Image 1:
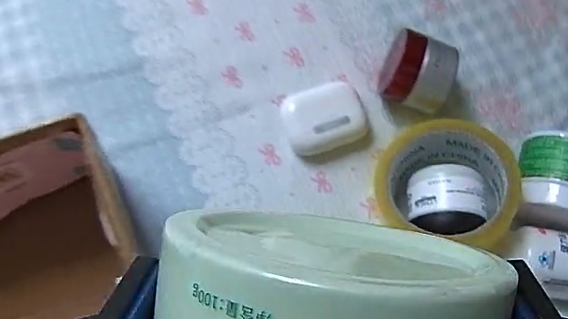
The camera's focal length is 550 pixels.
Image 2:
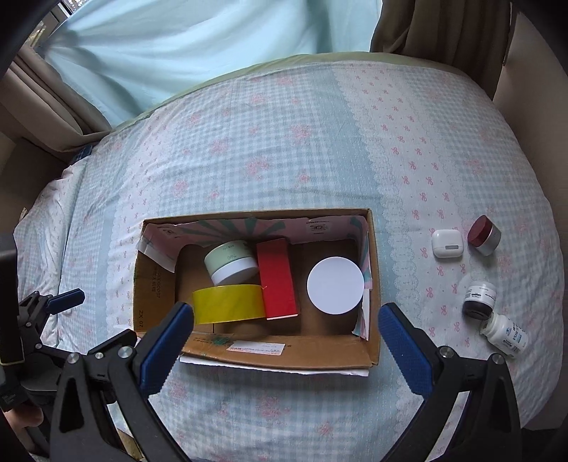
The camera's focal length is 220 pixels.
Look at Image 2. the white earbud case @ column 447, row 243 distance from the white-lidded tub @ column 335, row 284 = 7.6in
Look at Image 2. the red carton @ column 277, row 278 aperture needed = 1.7in
